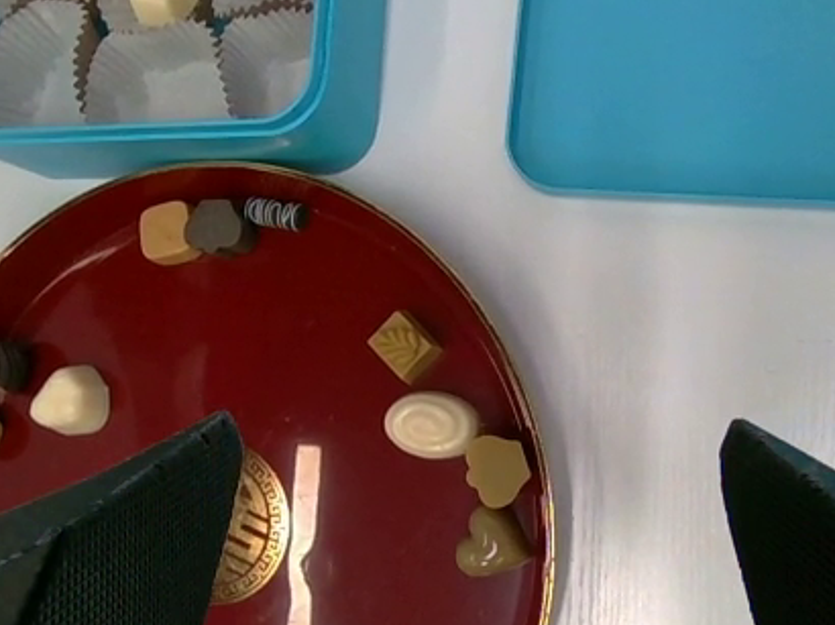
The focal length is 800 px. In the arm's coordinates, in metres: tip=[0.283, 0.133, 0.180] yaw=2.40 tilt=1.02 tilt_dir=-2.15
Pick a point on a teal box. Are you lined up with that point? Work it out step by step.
Teal box: pixel (322, 133)
Where the gripper would land if it went straight down: (593, 439)
Offset right in the image ~ -0.098 m
Offset up in the image ~ 0.118 m
Image right, in the arm's axes = (cos(yaw), sin(yaw)) = (cos(2.40), sin(2.40)) = (-0.737, 0.675)
Image up, in the arm's axes = (-sin(yaw), cos(yaw)) = (-0.675, -0.737)
Move = offset right * image right + offset up * image up = -0.098 * (-0.737, 0.675) + 0.118 * (-0.675, -0.737) = (-0.007, -0.153) m
New position = tip + move = (0.283, 0.133) + (-0.007, -0.153) = (0.276, -0.020) m
Length of the move = sqrt((-0.007)**2 + (-0.153)**2) = 0.153 m
Lined up (within 0.02 m)? 0.153 >= 0.02, so no
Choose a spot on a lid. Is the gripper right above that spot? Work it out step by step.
Lid: pixel (770, 27)
Where the gripper would land if it went straight down: (593, 439)
Offset right in the image ~ 0.071 m
Offset up in the image ~ 0.160 m
Image right, in the arm's axes = (cos(yaw), sin(yaw)) = (cos(2.40), sin(2.40)) = (-0.737, 0.675)
Image up, in the arm's axes = (-sin(yaw), cos(yaw)) = (-0.675, -0.737)
Move = offset right * image right + offset up * image up = 0.071 * (-0.737, 0.675) + 0.160 * (-0.675, -0.737) = (-0.160, -0.070) m
New position = tip + move = (0.283, 0.133) + (-0.160, -0.070) = (0.123, 0.063) m
Length of the move = sqrt((-0.160)**2 + (-0.070)**2) = 0.175 m
Lined up (within 0.02 m)? 0.175 >= 0.02, so no
